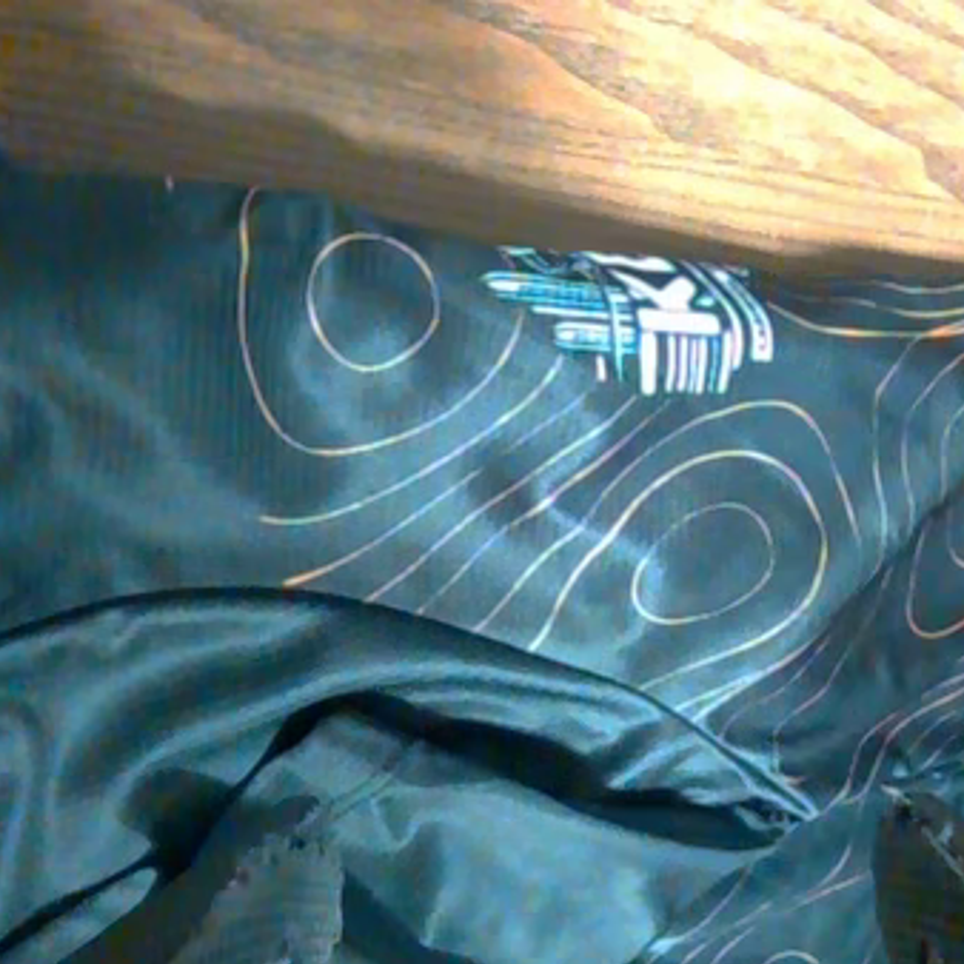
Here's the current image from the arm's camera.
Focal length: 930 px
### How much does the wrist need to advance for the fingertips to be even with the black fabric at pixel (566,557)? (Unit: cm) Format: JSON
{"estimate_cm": 10.6}

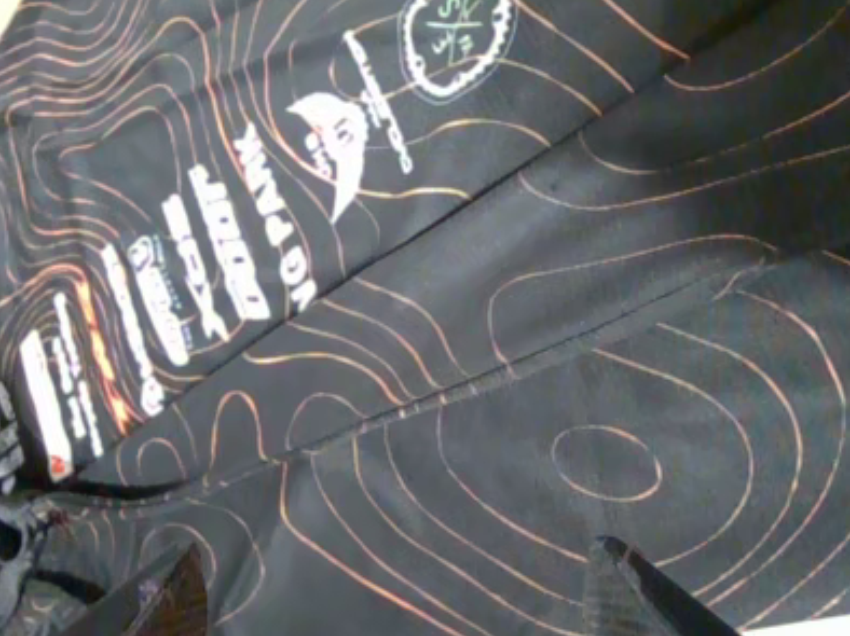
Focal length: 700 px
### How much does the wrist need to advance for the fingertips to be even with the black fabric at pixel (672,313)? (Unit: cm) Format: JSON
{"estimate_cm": 8.6}

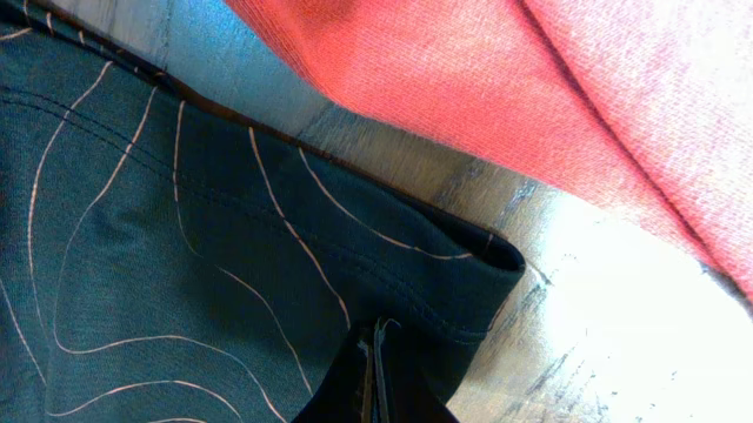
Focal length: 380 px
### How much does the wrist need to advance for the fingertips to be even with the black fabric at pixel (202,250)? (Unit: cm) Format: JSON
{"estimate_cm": 1.4}

